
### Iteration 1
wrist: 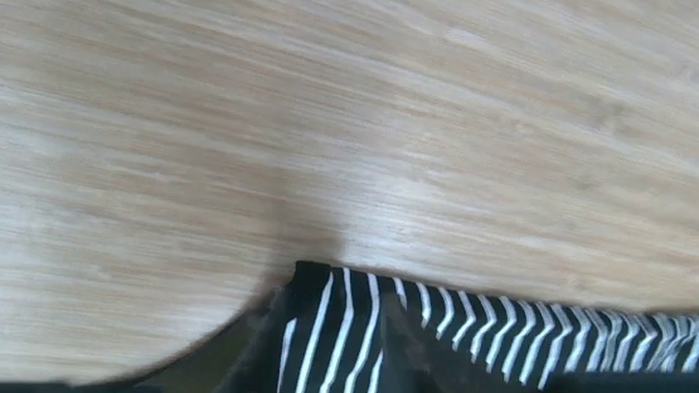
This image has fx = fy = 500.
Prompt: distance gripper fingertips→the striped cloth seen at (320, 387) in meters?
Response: 0.044 m


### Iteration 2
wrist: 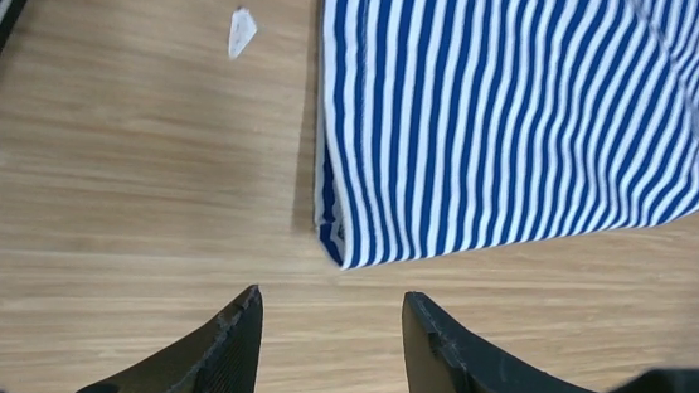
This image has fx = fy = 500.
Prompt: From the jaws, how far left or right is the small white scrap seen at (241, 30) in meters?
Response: left by 0.032 m

